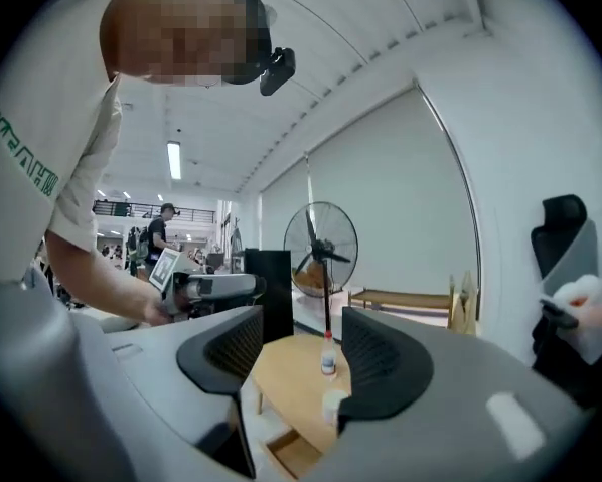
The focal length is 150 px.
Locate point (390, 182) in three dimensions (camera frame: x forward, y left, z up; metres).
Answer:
(1.227, -0.822, 0.533)

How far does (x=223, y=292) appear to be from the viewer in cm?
16.8

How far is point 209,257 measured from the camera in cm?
398.2

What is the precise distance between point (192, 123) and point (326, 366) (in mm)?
2970

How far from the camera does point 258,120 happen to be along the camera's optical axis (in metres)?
1.769

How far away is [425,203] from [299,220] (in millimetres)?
1084

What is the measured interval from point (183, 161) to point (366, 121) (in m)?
3.272

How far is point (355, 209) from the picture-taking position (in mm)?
1529

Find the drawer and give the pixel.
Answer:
[294,453]

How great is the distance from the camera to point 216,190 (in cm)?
374.5

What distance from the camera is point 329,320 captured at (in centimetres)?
122.6

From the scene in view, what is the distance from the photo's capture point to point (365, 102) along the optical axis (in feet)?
3.909

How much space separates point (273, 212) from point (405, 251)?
7.801 feet

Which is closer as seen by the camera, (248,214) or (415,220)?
(415,220)

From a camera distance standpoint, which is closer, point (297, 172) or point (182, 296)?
point (182, 296)

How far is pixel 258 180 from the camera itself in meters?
3.132

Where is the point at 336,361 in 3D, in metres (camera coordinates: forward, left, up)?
(0.645, -0.177, -0.608)

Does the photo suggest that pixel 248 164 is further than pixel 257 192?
No
